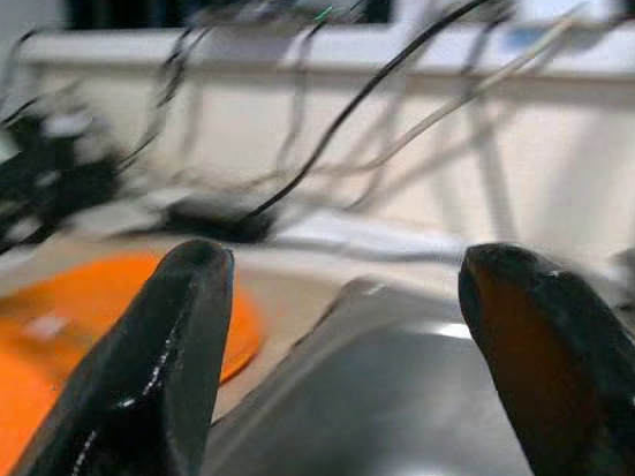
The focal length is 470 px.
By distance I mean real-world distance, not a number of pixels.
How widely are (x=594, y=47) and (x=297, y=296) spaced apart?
0.308m

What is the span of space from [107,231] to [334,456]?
37.4cm

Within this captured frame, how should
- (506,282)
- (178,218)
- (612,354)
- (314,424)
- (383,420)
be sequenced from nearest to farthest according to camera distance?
(612,354), (506,282), (314,424), (383,420), (178,218)

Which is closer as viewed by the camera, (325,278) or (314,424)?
(314,424)

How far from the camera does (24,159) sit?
1.977ft

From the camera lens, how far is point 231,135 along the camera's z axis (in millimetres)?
570

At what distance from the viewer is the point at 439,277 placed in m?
0.454

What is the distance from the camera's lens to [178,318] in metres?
0.067

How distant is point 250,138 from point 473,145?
0.261m

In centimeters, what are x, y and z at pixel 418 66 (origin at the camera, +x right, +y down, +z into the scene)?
(9.2, -15.6, 41.2)

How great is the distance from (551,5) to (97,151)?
0.571 meters

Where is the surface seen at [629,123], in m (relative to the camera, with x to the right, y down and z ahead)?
(0.255, -0.093, 0.370)

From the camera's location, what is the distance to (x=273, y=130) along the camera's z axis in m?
0.534

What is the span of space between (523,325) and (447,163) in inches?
15.66

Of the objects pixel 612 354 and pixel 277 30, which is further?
pixel 277 30

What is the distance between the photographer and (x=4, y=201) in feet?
1.795

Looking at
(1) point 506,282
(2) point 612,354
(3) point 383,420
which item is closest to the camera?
(2) point 612,354

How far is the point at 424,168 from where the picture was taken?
0.465m

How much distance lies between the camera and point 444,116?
1.435 feet

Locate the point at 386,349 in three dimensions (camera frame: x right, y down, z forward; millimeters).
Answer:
(57, 92, 385)

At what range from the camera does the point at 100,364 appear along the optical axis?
0.061 meters

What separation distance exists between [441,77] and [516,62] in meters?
0.091
